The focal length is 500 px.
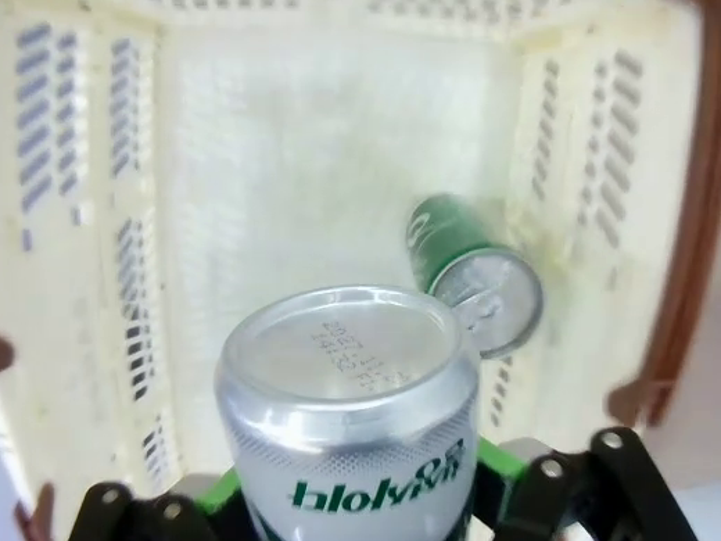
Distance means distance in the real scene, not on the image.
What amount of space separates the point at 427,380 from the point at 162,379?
0.318 meters

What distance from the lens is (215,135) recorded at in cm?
31.3

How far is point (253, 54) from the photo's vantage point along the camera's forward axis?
0.296 metres

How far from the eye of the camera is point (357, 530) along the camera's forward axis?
0.088 m

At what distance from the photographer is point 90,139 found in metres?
0.221

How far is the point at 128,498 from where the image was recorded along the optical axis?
9.6 centimetres

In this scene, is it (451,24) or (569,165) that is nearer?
(569,165)

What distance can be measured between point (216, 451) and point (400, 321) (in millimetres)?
345

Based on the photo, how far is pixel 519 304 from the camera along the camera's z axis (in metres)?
0.210

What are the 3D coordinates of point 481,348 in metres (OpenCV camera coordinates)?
(0.054, 0.035, 0.219)

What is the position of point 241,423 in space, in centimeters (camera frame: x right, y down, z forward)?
(-2.2, 2.9, 9.1)

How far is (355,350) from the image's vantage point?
100 millimetres

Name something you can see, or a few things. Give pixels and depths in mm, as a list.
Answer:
- silver can (350, 454): 83 mm

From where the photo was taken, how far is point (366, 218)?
0.331 metres

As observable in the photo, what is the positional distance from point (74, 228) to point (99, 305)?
0.163 ft

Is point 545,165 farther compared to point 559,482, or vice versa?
point 545,165

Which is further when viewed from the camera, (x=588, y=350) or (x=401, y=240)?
(x=401, y=240)

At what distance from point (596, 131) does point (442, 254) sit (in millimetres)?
88
